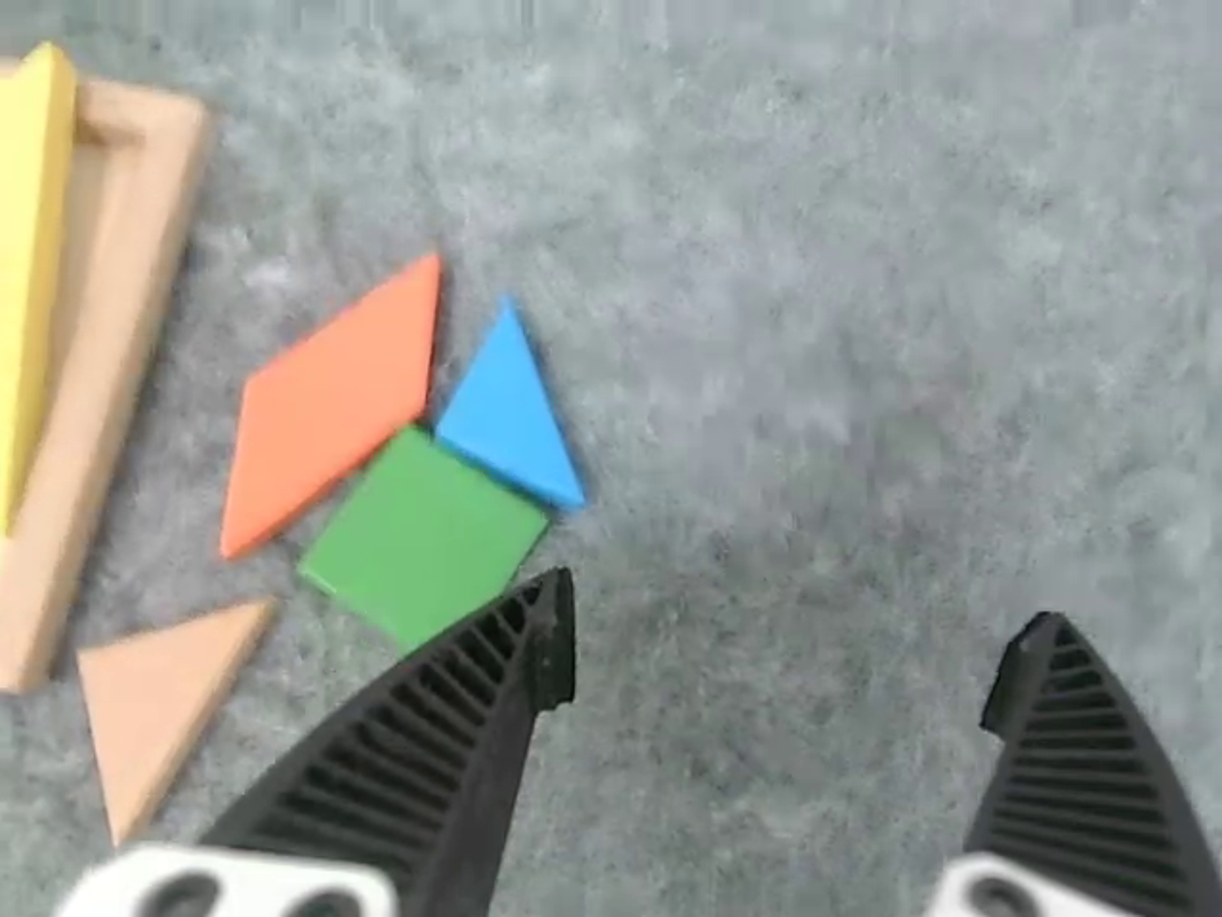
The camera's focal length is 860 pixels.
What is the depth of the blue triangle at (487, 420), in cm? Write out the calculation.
Real size ≈ 2.4 cm
Edge pixels: (438, 438), (548, 400)
Apparent size = √((548 − 438)² + (438 − 400)²) = 116 px
Depth = focal length × real size / apparent size = 860 × 2.4 / 116 = 17.8 cm
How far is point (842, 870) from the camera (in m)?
0.175
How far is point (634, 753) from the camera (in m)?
0.175
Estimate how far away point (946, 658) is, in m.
0.189
